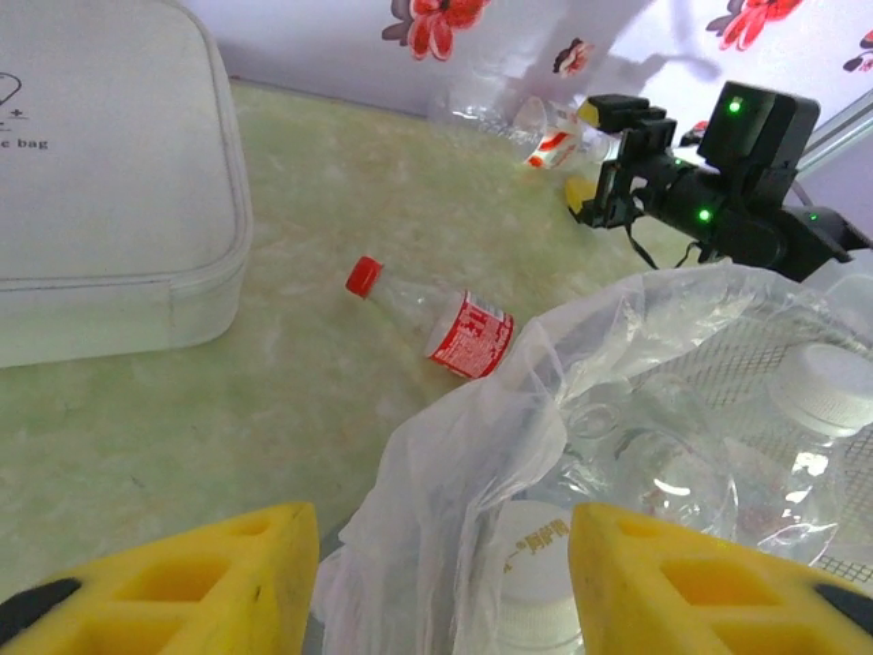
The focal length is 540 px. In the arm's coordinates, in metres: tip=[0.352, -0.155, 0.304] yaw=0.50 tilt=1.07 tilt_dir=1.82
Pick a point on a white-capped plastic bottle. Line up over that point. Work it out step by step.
White-capped plastic bottle: at (789, 435)
Where the gripper would land: (244, 582)
Error right in the image ~ 0.150 m
Error up in the image ~ 0.040 m
Image right, in the arm's axes = (cos(yaw), sin(yaw)) = (cos(0.50), sin(0.50)) = (0.878, 0.479)
Image up, in the arm's axes = (-sin(yaw), cos(yaw)) = (-0.479, 0.878)
Move = error right * image right + error up * image up = 0.150 * (0.878, 0.479) + 0.040 * (-0.479, 0.878) = (0.113, 0.107) m
New position = tip + move = (0.352, -0.155) + (0.113, 0.107) = (0.465, -0.048) m
Length of the move = sqrt(0.113**2 + 0.107**2) = 0.156 m
Lined up to begin with (within 0.02 m)? 0.156 >= 0.02, so no
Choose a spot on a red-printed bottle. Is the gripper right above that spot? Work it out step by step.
Red-printed bottle: at (465, 333)
Where the gripper would land: (244, 582)
Error right in the image ~ 0.121 m
Error up in the image ~ 0.172 m
Image right, in the arm's axes = (cos(yaw), sin(yaw)) = (cos(0.50), sin(0.50)) = (0.878, 0.479)
Image up, in the arm's axes = (-sin(yaw), cos(yaw)) = (-0.479, 0.878)
Move = error right * image right + error up * image up = 0.121 * (0.878, 0.479) + 0.172 * (-0.479, 0.878) = (0.024, 0.209) m
New position = tip + move = (0.352, -0.155) + (0.024, 0.209) = (0.376, 0.054) m
Length of the move = sqrt(0.024**2 + 0.209**2) = 0.210 m
Lined up (within 0.02 m)? 0.210 >= 0.02, so no
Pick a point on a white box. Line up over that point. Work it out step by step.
White box: at (126, 205)
Where the gripper would land: (244, 582)
Error right in the image ~ -0.109 m
Error up in the image ~ 0.182 m
Image right, in the arm's axes = (cos(yaw), sin(yaw)) = (cos(0.50), sin(0.50)) = (0.878, 0.479)
Image up, in the arm's axes = (-sin(yaw), cos(yaw)) = (-0.479, 0.878)
Move = error right * image right + error up * image up = -0.109 * (0.878, 0.479) + 0.182 * (-0.479, 0.878) = (-0.183, 0.108) m
New position = tip + move = (0.352, -0.155) + (-0.183, 0.108) = (0.169, -0.047) m
Length of the move = sqrt((-0.183)**2 + 0.108**2) = 0.212 m
Lined up to begin with (within 0.02 m)? 0.212 >= 0.02, so no
